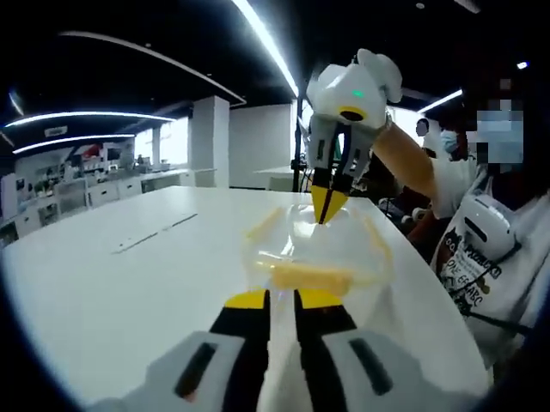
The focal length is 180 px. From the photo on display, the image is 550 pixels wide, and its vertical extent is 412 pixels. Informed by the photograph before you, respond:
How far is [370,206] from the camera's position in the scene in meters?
0.647

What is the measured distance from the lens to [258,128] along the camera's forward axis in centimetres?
480.4

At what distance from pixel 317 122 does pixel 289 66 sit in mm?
3540

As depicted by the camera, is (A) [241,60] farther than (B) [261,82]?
No

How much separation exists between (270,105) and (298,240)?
517.7 cm

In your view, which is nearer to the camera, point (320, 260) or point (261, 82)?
point (320, 260)

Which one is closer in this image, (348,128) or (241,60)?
(348,128)

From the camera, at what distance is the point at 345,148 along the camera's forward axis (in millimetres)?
196

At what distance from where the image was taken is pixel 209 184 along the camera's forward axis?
4.118 meters

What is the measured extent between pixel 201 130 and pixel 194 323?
478.3 centimetres

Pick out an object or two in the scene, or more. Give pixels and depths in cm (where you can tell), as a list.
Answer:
- broad white table [112, 292]
- white pillar [209, 142]: 405.2 cm

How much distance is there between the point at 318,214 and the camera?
21.8 cm

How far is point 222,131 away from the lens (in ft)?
14.126

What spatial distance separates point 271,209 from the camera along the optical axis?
22.81 inches

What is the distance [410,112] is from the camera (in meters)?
3.675

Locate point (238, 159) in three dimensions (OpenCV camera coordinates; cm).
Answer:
(-121.1, -133.9, 507.0)

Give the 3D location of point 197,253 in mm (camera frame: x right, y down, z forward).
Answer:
(-145, 85, 286)

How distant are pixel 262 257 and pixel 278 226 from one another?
152 mm
